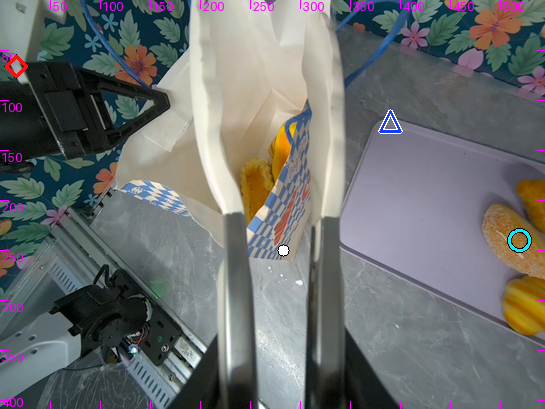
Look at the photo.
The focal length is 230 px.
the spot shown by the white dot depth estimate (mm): 334
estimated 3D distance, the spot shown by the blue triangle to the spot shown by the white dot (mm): 338
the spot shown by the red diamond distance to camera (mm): 186
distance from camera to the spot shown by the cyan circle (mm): 320
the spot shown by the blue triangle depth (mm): 455
